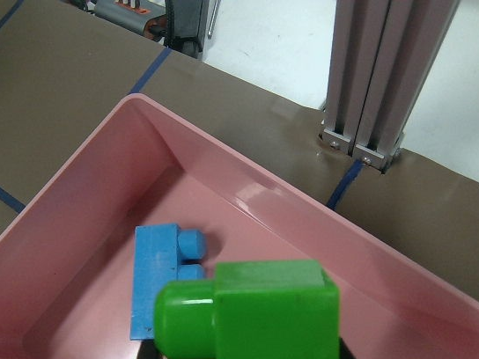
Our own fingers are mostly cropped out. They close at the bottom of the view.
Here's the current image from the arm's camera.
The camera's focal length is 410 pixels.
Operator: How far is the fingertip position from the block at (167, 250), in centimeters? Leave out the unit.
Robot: 18.9
